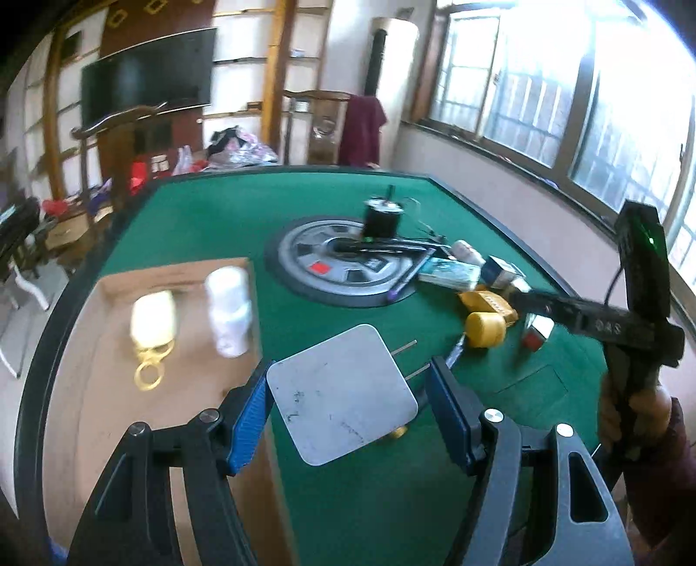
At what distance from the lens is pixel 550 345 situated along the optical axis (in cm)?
30.2

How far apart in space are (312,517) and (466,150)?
5.864 feet

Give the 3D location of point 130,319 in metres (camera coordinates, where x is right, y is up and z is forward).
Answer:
(-0.247, -0.025, 0.226)

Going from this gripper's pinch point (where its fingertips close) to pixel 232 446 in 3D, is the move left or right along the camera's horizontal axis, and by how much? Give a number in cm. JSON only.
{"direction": "left", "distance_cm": 3.4}

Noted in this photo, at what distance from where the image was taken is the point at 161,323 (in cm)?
20.3

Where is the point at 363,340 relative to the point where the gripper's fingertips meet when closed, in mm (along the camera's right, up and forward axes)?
(6, 17, -20)

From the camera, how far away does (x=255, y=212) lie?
44.8 centimetres

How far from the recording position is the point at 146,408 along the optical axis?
0.165 metres

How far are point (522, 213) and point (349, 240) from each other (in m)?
1.183

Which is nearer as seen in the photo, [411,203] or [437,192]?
[411,203]

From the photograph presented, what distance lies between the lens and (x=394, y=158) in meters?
2.015

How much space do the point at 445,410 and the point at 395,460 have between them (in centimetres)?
13.4

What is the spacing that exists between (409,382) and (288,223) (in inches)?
12.67

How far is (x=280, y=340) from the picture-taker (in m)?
0.255

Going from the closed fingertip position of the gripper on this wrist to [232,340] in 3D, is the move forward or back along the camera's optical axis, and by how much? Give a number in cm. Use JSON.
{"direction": "forward", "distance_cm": 7.4}

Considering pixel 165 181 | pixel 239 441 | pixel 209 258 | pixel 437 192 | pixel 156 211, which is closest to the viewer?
pixel 239 441

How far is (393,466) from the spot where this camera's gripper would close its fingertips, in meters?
0.115

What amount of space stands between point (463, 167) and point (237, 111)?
173.1cm

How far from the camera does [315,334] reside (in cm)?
26.8

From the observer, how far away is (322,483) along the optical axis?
16.1cm

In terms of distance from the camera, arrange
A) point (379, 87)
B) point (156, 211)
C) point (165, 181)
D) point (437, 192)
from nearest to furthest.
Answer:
1. point (156, 211)
2. point (165, 181)
3. point (437, 192)
4. point (379, 87)

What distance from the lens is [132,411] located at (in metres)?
0.159

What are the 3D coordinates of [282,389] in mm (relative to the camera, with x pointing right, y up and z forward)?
(-26, -36, 97)

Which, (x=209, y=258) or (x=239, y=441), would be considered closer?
(x=239, y=441)

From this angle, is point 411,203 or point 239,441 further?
point 411,203

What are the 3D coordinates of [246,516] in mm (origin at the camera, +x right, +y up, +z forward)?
(-72, -154, 130)

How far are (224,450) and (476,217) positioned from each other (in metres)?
0.699
